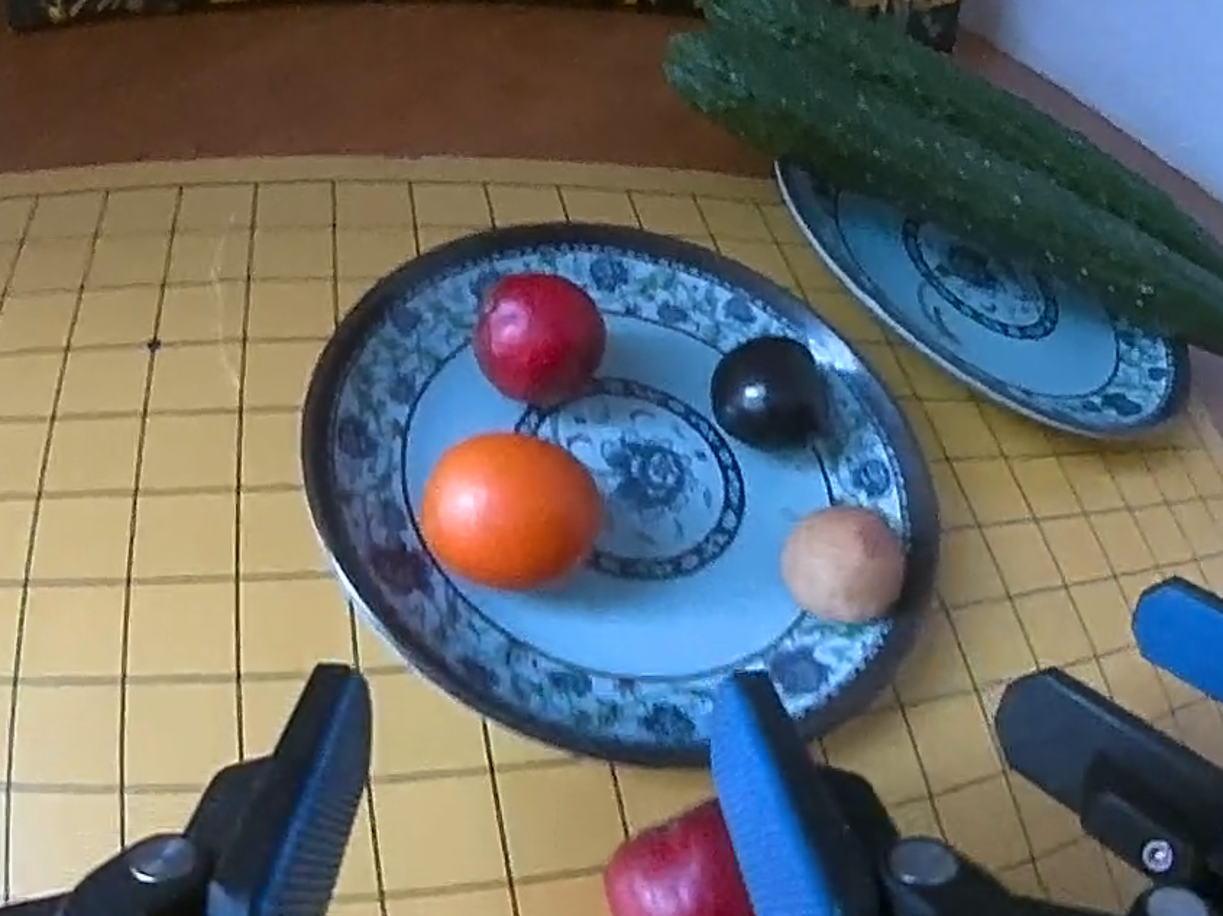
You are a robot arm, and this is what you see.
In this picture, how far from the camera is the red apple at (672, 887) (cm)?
12.8 centimetres
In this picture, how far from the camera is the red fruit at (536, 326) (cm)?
19.2 centimetres
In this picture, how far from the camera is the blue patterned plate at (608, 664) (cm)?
17.4 centimetres
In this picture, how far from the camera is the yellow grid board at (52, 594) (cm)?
16.4 centimetres
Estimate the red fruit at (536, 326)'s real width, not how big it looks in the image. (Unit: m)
0.029 metres
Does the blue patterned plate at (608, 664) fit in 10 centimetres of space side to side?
no
